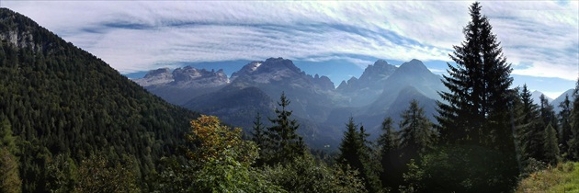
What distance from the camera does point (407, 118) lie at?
55531 millimetres

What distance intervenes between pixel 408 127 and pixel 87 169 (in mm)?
45281

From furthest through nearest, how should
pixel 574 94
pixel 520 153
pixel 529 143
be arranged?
pixel 529 143 > pixel 574 94 > pixel 520 153

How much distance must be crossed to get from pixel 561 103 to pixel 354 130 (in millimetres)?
59620

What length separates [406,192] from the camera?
26.3 m

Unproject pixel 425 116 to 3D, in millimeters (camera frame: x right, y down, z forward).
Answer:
(21644, 3155, 55062)

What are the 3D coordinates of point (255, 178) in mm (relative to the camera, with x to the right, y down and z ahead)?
(-1077, 2572, 10781)

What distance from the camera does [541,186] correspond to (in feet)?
49.2

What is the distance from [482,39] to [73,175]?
223 feet

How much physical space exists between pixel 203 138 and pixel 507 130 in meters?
20.2

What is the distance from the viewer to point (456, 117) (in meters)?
26.1

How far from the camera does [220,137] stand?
2127cm

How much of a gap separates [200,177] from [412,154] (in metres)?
51.4

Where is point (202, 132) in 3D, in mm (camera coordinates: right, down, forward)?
(-5517, 2306, 21906)

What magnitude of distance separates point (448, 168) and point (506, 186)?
3.42m

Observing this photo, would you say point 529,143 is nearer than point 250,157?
No

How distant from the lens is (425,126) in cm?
5366

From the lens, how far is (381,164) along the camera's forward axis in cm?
6072

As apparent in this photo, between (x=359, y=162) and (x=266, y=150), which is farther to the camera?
(x=266, y=150)

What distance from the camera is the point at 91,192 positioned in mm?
36250

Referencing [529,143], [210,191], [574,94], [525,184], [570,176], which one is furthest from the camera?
[529,143]

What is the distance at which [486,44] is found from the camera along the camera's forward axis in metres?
25.3

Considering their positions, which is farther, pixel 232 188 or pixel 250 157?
pixel 250 157
